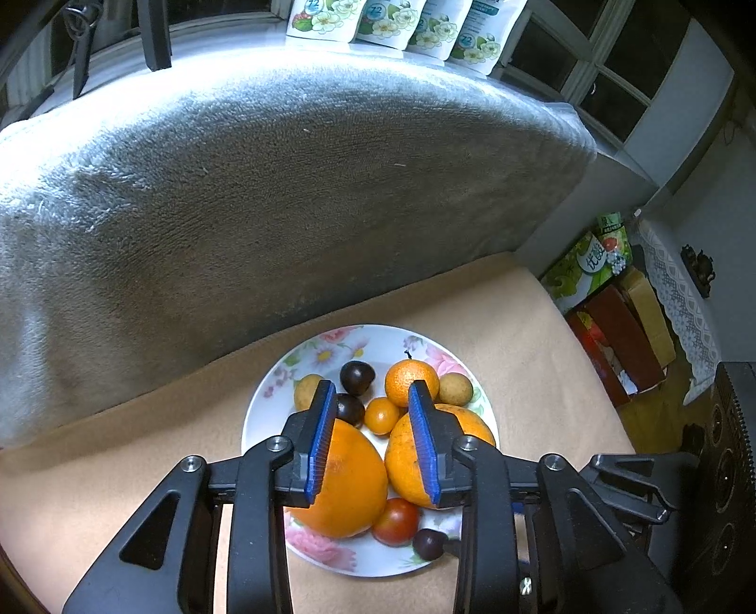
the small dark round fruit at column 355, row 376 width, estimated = 2.1cm
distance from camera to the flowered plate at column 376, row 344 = 19.2cm
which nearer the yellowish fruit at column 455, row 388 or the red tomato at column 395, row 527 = the red tomato
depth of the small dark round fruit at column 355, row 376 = 17.5cm
